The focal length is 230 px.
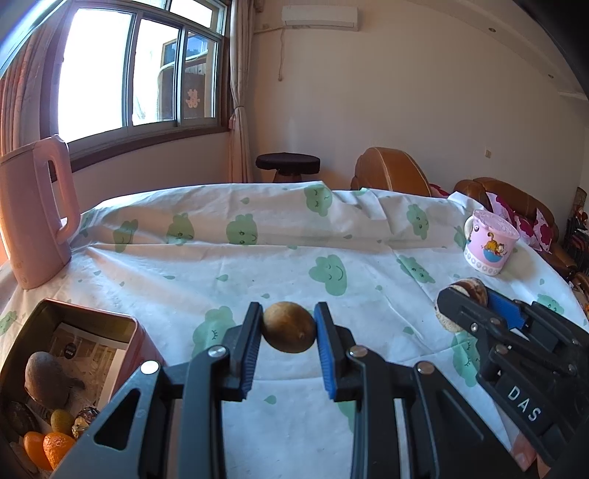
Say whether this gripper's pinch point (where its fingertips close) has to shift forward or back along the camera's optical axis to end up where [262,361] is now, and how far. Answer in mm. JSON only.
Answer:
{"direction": "forward", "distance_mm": 33}

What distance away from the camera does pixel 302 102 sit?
198.7cm

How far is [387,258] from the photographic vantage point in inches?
11.65

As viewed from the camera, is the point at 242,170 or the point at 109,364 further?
the point at 242,170

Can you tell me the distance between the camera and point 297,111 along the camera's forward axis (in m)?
2.048

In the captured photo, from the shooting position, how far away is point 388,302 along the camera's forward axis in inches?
8.77

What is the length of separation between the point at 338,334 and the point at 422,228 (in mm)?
324

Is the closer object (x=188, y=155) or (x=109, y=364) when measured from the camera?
(x=109, y=364)

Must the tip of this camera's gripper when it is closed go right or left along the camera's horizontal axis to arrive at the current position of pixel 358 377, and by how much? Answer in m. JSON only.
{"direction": "right", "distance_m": 0.025}

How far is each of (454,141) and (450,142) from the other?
0.059 m

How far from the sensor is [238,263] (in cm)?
26.9

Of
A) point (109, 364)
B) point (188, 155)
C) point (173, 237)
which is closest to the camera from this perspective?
point (109, 364)

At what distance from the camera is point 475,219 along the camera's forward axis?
0.917 ft

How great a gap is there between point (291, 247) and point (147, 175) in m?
1.325

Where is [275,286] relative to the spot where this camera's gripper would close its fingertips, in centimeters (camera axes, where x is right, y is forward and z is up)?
(-1.3, 11.2, -0.2)

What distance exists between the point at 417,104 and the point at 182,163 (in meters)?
2.332

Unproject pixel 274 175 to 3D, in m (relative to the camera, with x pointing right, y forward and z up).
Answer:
(-0.145, 2.219, 0.790)

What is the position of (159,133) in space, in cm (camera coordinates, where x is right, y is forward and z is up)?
(-85.8, 116.6, 78.9)

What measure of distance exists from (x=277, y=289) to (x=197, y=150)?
177.6 centimetres

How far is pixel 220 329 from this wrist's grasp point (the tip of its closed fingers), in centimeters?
8.8

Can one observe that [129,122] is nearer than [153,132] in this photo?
Yes

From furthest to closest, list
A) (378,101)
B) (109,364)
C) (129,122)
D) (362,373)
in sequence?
(378,101), (129,122), (109,364), (362,373)

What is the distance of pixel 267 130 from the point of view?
87.04 inches

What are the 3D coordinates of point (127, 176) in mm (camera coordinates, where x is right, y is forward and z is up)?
(-928, 1001, 435)

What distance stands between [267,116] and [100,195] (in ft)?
6.231

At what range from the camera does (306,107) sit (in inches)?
79.17

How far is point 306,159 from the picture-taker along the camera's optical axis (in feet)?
6.408
